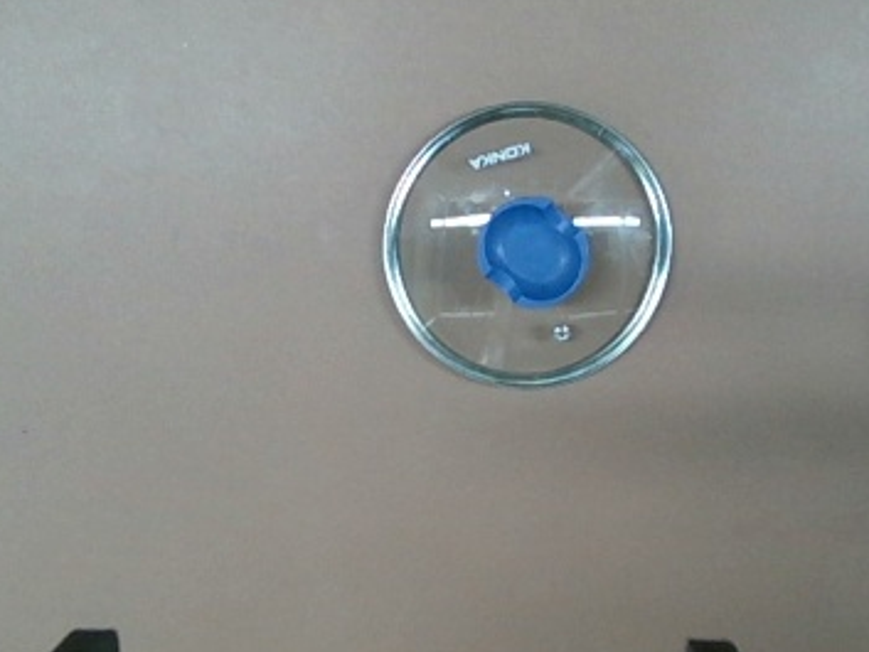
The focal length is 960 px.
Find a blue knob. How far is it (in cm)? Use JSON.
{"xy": [535, 254], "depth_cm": 52.0}
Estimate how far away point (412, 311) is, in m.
0.585
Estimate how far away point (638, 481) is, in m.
0.607
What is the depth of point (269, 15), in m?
0.558
